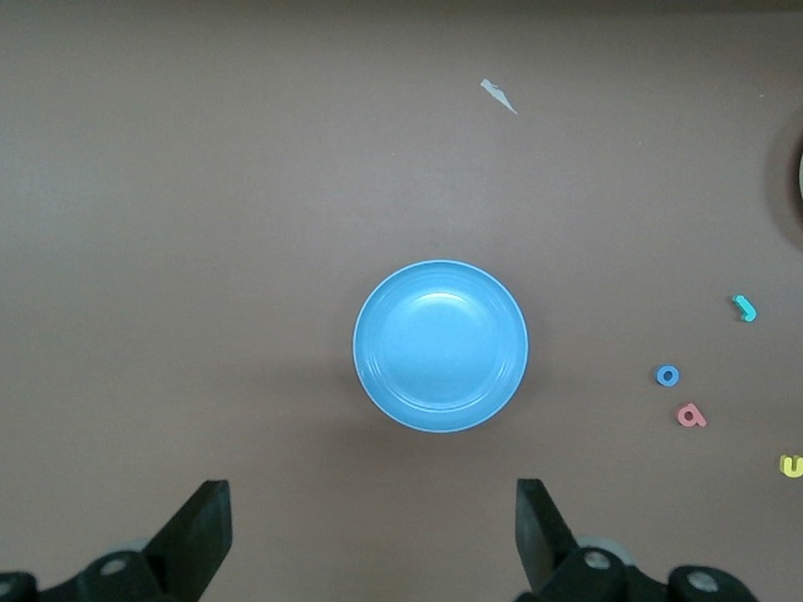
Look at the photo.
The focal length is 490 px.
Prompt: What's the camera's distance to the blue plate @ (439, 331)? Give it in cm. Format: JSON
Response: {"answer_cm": 56.5}

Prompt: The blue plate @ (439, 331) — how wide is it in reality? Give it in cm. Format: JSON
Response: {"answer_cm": 19.5}

